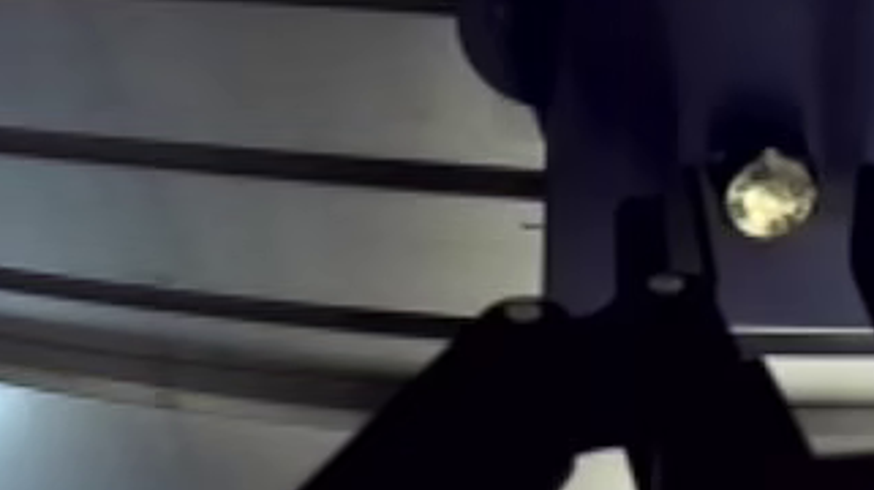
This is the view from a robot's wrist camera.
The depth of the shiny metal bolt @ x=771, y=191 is seventeen centimetres.
